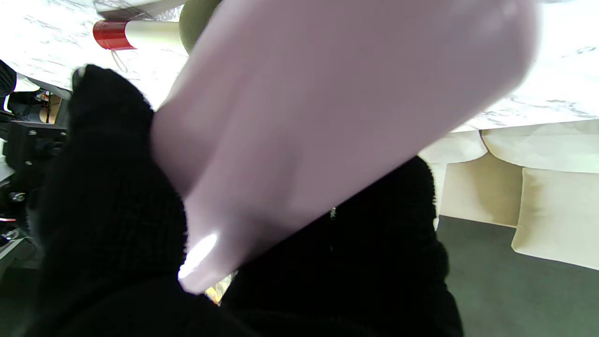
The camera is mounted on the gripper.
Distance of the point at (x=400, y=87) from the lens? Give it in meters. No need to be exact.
Approx. 0.06 meters.
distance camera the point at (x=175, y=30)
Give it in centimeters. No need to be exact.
Approx. 27 centimeters.
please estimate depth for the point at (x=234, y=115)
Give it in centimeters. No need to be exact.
Approx. 7 centimeters.
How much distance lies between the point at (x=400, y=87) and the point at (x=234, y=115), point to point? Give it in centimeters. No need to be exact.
Approx. 4 centimeters.
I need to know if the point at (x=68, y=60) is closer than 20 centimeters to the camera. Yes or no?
No.
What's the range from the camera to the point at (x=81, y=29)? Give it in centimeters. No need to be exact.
Approx. 35 centimeters.
